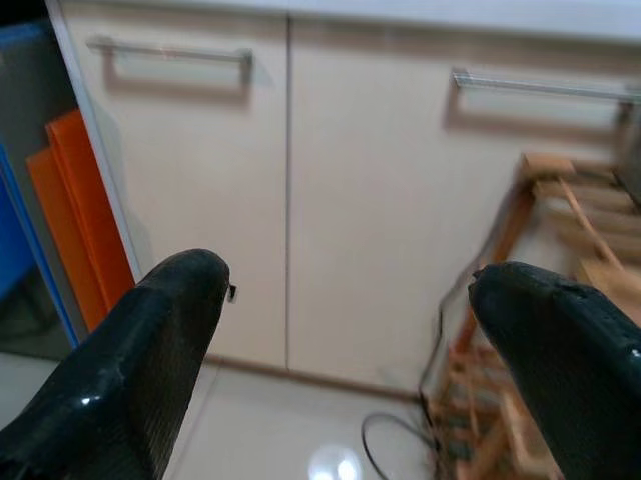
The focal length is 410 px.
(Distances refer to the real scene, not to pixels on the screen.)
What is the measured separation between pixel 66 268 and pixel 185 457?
1.393ft

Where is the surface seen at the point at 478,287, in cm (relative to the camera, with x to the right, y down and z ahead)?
(4.0, 1.3, 10.2)

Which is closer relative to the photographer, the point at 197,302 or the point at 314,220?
the point at 197,302

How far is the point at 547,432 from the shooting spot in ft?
0.26

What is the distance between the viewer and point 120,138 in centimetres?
58.3

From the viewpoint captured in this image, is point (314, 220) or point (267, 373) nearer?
point (314, 220)

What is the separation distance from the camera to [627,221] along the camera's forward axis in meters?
0.38

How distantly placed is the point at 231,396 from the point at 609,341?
0.90 metres

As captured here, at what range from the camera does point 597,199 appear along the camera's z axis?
0.41 m

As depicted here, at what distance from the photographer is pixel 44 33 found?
20.63 inches

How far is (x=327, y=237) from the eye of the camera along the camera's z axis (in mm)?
620

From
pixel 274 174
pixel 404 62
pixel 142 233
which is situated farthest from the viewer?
pixel 142 233

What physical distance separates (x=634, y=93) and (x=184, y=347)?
527mm

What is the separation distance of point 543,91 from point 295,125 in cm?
28.9

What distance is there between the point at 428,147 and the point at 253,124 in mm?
228

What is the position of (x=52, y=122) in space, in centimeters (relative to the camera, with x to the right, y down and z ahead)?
(-37.4, -15.9, 56.1)

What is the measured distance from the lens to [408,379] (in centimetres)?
80.7

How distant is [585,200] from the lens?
0.41 meters

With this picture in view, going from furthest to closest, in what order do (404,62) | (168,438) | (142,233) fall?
(142,233), (404,62), (168,438)

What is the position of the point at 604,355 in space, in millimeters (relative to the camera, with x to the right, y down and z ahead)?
(44, 19, 63)

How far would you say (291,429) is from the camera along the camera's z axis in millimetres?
819

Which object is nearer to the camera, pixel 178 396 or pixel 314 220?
pixel 178 396

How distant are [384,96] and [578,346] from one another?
454mm
